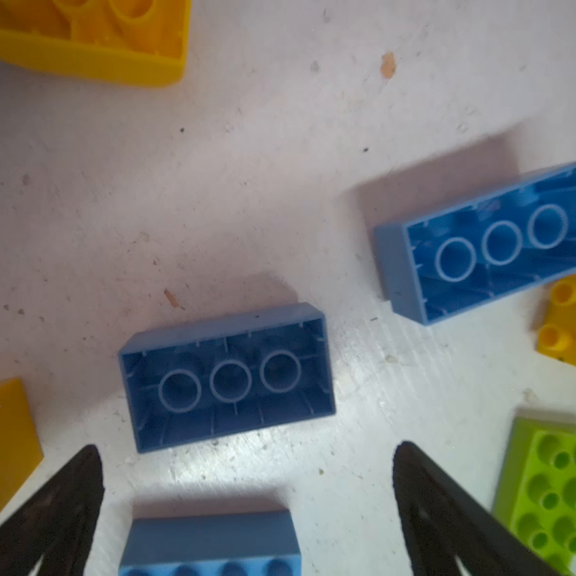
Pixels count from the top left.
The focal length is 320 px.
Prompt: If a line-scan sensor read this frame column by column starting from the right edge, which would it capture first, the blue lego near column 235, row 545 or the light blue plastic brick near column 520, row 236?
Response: the light blue plastic brick

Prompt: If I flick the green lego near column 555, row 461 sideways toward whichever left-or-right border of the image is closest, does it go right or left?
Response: right

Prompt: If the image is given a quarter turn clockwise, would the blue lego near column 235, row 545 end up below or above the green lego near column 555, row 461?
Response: above

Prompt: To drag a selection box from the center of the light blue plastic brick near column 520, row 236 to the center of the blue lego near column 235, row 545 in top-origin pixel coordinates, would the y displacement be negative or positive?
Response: positive

